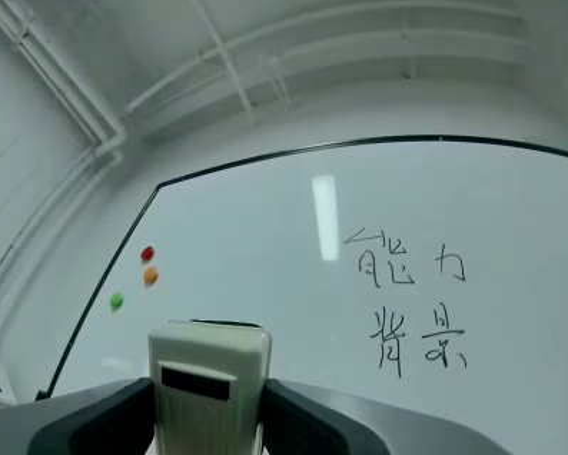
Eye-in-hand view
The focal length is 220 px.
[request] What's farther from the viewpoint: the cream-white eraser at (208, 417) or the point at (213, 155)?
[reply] The point at (213, 155), I'd say.
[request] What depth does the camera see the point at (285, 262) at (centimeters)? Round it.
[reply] 27 centimeters from the camera.
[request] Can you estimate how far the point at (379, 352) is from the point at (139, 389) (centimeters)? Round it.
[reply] roughly 20 centimeters
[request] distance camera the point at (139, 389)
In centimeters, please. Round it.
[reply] Close to 5 centimeters.
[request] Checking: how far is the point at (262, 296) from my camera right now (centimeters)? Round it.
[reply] 24 centimeters.
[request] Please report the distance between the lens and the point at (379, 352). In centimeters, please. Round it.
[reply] The depth is 18 centimeters.
